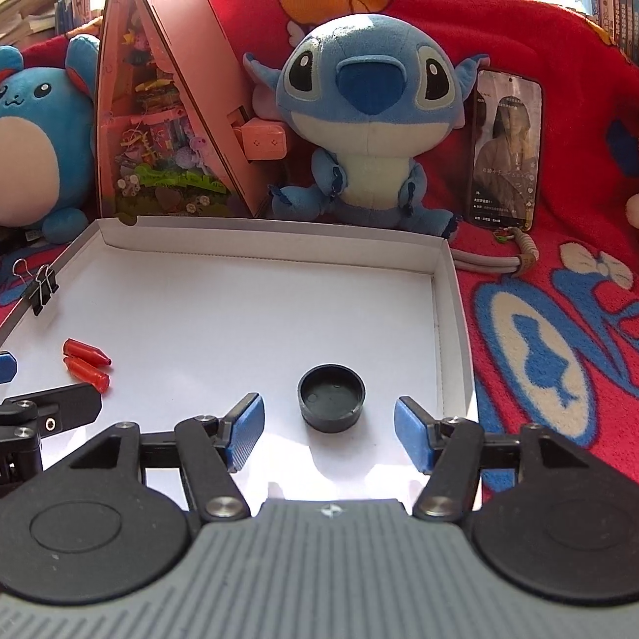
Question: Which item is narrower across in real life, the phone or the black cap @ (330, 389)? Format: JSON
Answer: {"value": "black cap"}

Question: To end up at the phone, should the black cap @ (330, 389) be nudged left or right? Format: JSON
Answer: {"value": "right"}

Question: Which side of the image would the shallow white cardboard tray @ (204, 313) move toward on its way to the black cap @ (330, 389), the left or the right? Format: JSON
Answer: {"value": "right"}

